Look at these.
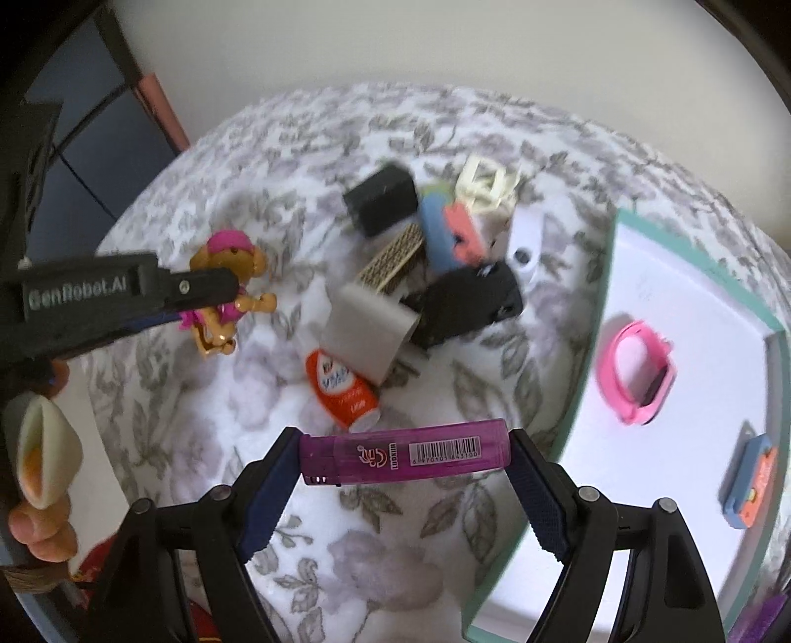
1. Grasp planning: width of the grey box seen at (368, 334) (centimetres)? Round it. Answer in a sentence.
The width of the grey box seen at (368, 334) is 4 cm.
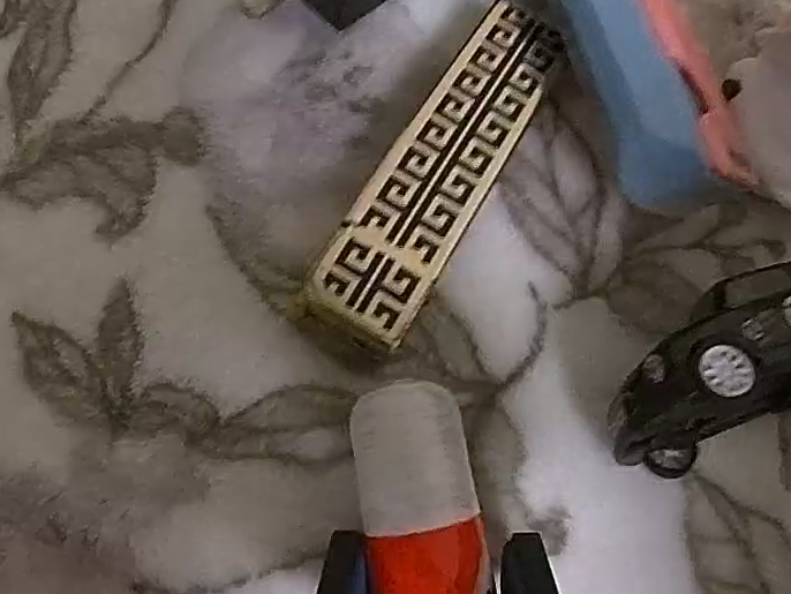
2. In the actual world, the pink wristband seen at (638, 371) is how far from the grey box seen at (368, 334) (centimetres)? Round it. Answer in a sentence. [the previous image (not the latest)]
The actual distance between the pink wristband seen at (638, 371) and the grey box seen at (368, 334) is close to 17 cm.
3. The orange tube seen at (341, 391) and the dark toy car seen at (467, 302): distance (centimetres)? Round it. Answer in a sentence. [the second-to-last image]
The orange tube seen at (341, 391) and the dark toy car seen at (467, 302) are 8 cm apart.
